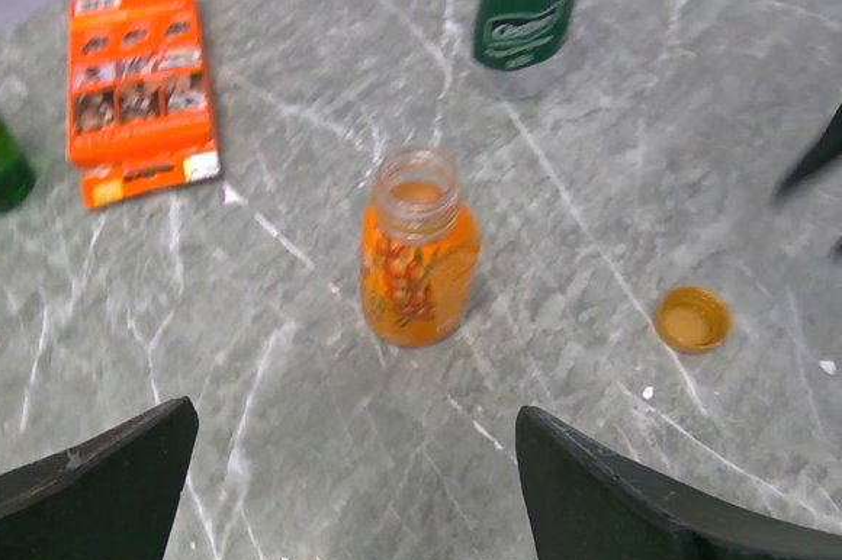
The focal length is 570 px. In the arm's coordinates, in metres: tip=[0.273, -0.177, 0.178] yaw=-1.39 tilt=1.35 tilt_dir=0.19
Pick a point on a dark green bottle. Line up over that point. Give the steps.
Dark green bottle: pixel (523, 31)
Spot straight below the gripper: (379, 529)
Error right in the image: about 0.094 m
Error up in the image: about 0.297 m
Image right, in the arm's axes = (cos(yaw), sin(yaw)) = (cos(-1.39), sin(-1.39)) = (0.180, -0.984)
Image up, in the arm's axes = (-sin(yaw), cos(yaw)) = (0.984, 0.180)
Move = error right * image right + error up * image up = 0.094 * (0.180, -0.984) + 0.297 * (0.984, 0.180) = (0.309, -0.039) m
Goal = tip + move = (0.273, -0.177) + (0.309, -0.039) = (0.582, -0.216) m
Distance to move = sqrt(0.309^2 + (-0.039)^2) = 0.311 m
Lined up before moving (within 0.02 m)? 0.311 >= 0.02, so no
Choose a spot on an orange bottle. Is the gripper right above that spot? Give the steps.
Orange bottle: pixel (417, 274)
Spot straight below the gripper: (379, 529)
Error right in the image: about 0.020 m
Error up in the image: about 0.104 m
Image right, in the arm's axes = (cos(yaw), sin(yaw)) = (cos(-1.39), sin(-1.39)) = (0.180, -0.984)
Image up, in the arm's axes = (-sin(yaw), cos(yaw)) = (0.984, 0.180)
Move = error right * image right + error up * image up = 0.020 * (0.180, -0.984) + 0.104 * (0.984, 0.180) = (0.106, -0.001) m
Goal = tip + move = (0.273, -0.177) + (0.106, -0.001) = (0.379, -0.178) m
Distance to move = sqrt(0.106^2 + (-0.001)^2) = 0.106 m
Lined up (within 0.02 m)? 0.106 >= 0.02, so no
